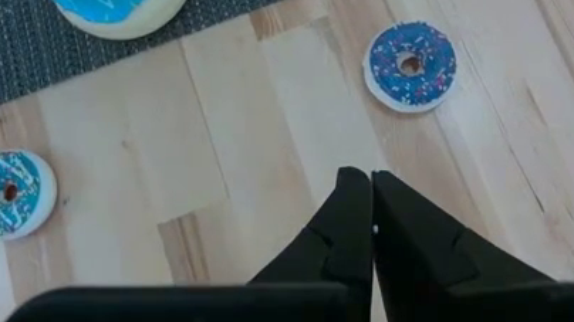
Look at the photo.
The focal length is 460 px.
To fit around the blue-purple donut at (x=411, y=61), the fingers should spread 5 cm.
